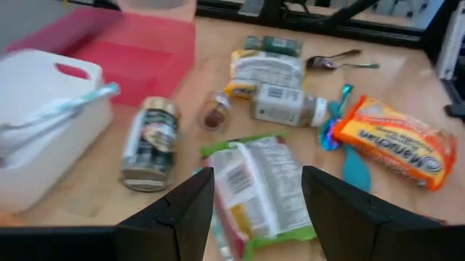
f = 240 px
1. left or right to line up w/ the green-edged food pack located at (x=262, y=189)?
right
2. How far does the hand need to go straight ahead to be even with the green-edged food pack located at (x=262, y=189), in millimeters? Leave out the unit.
114
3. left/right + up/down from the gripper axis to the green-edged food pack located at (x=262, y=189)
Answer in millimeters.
right 19 / down 84
